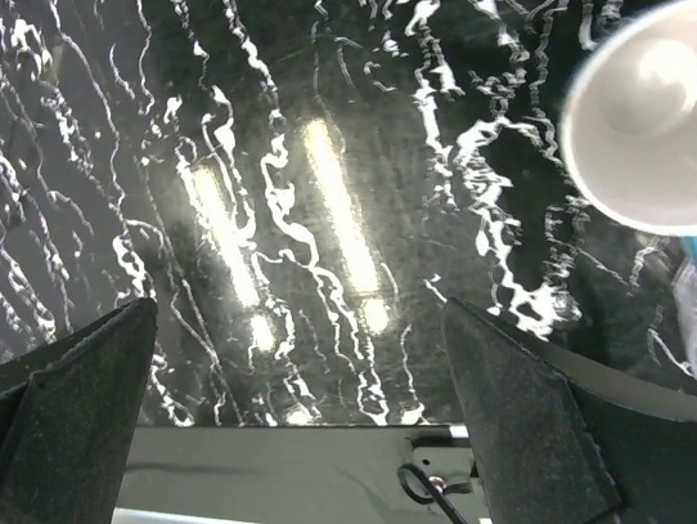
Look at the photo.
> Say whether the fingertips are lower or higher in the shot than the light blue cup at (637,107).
lower
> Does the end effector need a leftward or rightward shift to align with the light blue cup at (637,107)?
right
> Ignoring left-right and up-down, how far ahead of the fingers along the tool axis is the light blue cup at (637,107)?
roughly 14.1 centimetres
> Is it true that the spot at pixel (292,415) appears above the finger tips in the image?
no
